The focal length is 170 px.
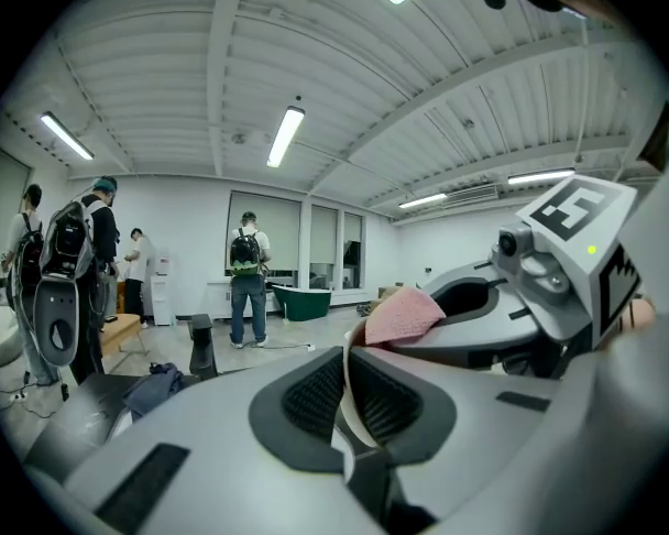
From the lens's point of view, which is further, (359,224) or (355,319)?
(359,224)

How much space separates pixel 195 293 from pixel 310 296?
7.289ft

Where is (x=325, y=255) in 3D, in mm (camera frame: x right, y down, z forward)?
(-236, -292, 4173)

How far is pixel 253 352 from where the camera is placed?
177.7 cm

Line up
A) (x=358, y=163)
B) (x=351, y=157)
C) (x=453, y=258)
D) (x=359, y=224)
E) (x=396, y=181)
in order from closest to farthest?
(x=351, y=157)
(x=358, y=163)
(x=396, y=181)
(x=453, y=258)
(x=359, y=224)

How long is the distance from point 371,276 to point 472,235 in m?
2.94

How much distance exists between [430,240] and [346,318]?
3277mm

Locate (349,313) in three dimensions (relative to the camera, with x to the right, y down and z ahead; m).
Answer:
(0.339, 1.058, 3.746)

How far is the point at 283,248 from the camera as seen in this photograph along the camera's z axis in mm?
3634

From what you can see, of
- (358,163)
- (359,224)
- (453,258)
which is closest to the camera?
(358,163)

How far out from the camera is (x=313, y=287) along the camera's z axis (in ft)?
13.36

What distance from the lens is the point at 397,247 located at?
5307 millimetres

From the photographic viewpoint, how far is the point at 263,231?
133.50 inches

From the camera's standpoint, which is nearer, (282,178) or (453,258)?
(282,178)

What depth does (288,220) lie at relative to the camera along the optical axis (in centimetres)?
368.3

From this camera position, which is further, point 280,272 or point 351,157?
point 280,272

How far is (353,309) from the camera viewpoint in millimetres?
4054

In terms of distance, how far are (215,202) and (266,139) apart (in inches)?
70.71

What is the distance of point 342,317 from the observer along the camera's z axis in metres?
3.43

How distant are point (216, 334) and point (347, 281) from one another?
3340 millimetres

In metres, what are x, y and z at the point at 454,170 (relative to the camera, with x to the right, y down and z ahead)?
(2.159, -1.775, 2.330)

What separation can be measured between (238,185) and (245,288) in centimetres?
246.3

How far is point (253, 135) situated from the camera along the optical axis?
190.7 centimetres
